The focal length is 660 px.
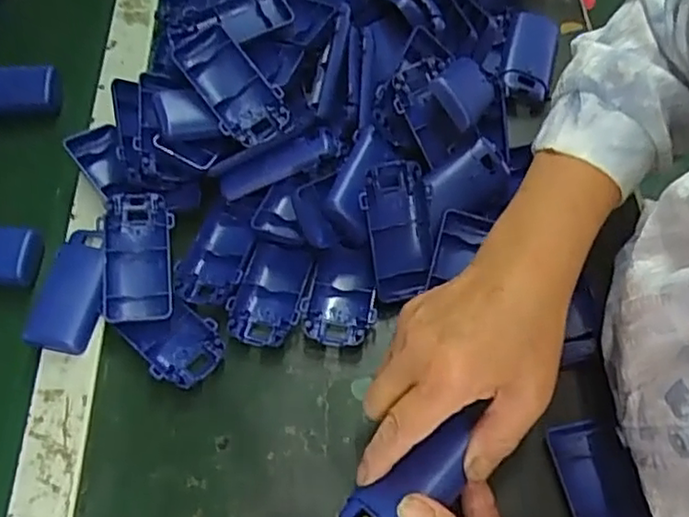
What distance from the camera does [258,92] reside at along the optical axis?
0.470m

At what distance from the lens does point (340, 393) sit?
43.8 centimetres

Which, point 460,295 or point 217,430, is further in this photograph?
point 217,430

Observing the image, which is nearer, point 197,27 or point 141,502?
point 141,502

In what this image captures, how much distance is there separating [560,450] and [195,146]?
12.49 inches

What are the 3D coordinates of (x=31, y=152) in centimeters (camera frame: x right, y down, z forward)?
(-25.8, -8.8, 54.8)

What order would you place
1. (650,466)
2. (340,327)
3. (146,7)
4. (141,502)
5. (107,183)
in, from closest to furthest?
(650,466) → (141,502) → (340,327) → (107,183) → (146,7)

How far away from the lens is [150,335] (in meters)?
0.449

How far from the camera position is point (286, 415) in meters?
0.433

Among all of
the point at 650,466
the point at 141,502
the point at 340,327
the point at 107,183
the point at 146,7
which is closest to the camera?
the point at 650,466

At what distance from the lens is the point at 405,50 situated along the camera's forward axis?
49.3cm

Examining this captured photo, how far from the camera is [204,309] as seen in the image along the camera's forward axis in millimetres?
453

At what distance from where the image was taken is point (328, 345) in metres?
0.446

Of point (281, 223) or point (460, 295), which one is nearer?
point (460, 295)

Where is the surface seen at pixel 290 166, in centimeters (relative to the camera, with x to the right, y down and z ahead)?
(-3.9, -6.6, 47.7)

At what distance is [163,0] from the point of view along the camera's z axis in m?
0.565

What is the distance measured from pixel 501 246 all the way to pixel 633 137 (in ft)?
0.309

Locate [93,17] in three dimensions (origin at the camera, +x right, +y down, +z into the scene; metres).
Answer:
(-0.202, -0.195, 0.535)

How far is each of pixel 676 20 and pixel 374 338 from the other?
0.851ft

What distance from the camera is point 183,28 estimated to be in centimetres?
48.5

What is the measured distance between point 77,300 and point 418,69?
0.288 metres

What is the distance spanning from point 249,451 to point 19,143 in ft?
1.075

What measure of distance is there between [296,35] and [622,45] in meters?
0.231
